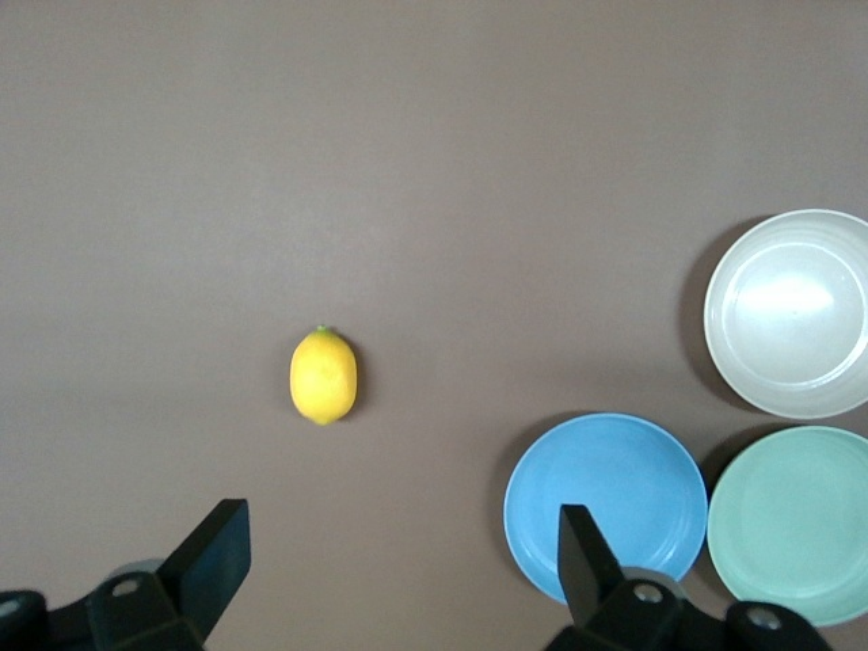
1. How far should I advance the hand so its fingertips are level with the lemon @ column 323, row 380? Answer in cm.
Roughly 31.2 cm ahead of the tips.
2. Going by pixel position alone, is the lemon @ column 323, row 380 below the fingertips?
No.
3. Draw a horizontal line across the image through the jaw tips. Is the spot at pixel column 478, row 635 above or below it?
In the image, the spot at pixel column 478, row 635 is below the jaw tips.
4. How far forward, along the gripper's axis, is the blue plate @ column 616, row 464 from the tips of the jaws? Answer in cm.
About 35.1 cm, forward only.
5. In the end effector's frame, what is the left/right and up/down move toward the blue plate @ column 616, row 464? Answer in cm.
You'd move 18.7 cm right and 10.2 cm down.
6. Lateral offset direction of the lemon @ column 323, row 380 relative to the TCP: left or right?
Confirmed: left.
